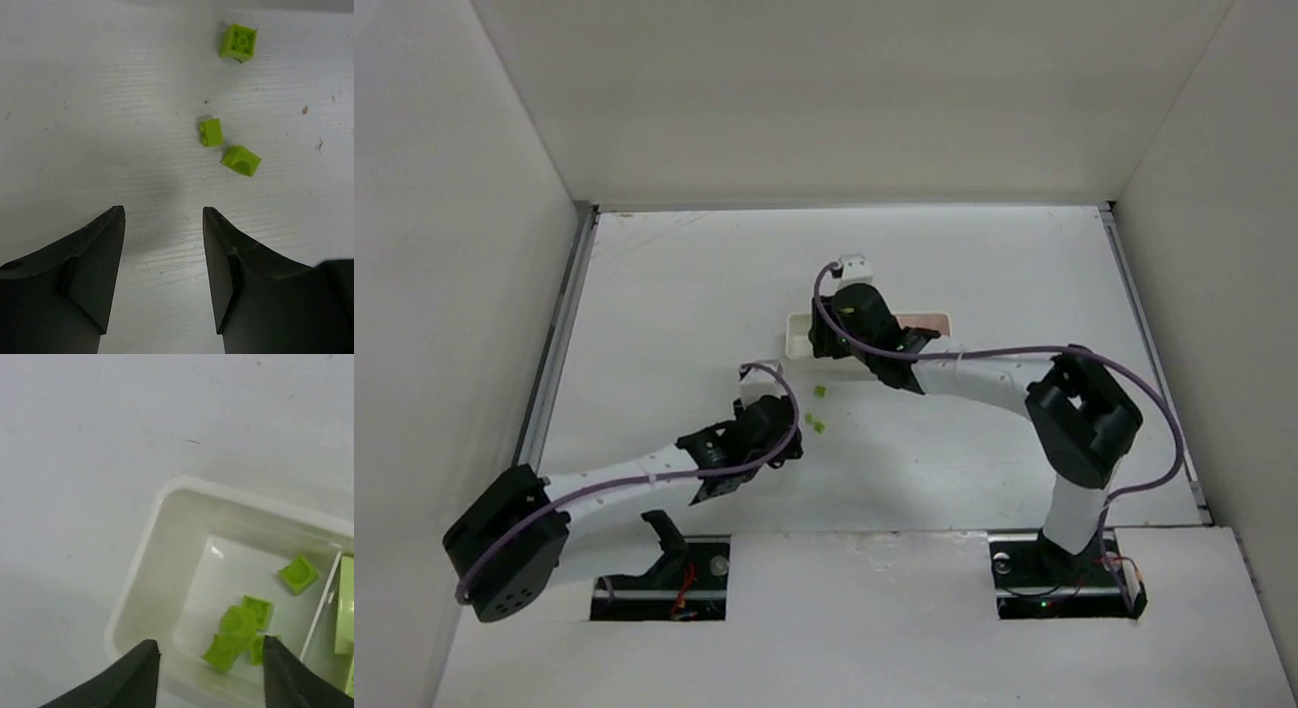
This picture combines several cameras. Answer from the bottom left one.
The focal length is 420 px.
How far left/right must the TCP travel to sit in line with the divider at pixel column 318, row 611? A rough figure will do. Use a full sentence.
The left/right gap between the gripper fingers and the divider at pixel column 318, row 611 measures 50 millimetres right.
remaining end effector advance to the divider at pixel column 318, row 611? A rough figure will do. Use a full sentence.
In the pointing direction, the distance still to close between the jaws and the divider at pixel column 318, row 611 is 38 millimetres.
